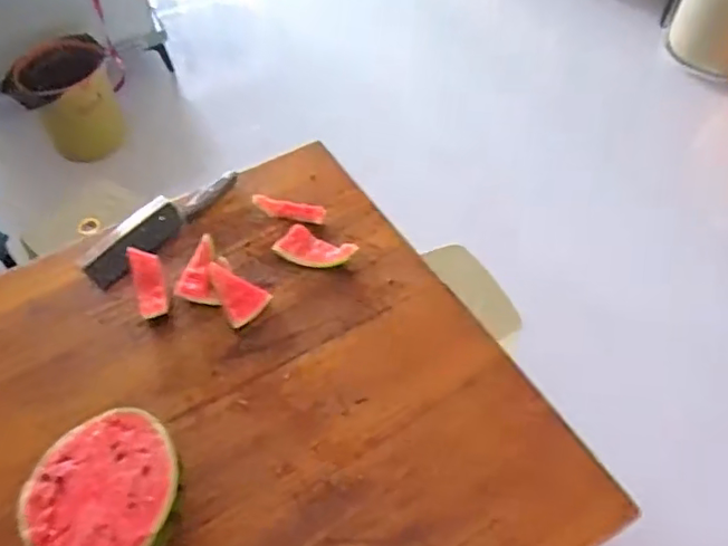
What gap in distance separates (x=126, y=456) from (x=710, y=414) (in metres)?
2.112

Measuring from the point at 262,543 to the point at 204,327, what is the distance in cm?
30.5

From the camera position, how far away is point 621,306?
2497 mm

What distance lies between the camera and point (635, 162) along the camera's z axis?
231.3cm

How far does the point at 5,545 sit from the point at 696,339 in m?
2.184

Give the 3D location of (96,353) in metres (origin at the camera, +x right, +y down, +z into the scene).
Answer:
(-0.381, 0.115, 0.877)

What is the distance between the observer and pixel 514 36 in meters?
2.577

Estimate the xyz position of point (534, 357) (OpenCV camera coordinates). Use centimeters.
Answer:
(72.5, 36.5, 283.1)

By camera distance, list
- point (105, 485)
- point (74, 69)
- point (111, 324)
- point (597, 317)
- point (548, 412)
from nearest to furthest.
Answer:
point (105, 485)
point (548, 412)
point (111, 324)
point (74, 69)
point (597, 317)

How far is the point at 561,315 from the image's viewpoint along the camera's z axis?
2.723 metres

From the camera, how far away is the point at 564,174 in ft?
8.516

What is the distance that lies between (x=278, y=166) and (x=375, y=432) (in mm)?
484

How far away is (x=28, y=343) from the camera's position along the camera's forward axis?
89.4 cm

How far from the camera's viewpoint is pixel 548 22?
2.433 m

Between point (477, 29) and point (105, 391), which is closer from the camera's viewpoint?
point (105, 391)

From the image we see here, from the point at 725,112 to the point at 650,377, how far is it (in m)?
0.969

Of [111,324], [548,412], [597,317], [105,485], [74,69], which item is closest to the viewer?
[105,485]

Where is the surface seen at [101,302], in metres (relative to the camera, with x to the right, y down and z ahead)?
(-0.390, 0.043, 0.912)

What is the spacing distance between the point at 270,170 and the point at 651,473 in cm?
193.6

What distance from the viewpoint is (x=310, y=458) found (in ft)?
2.577

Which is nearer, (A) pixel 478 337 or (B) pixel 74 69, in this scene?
(A) pixel 478 337

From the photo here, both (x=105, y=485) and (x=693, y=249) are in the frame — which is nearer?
(x=105, y=485)

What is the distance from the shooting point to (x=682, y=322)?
2302mm
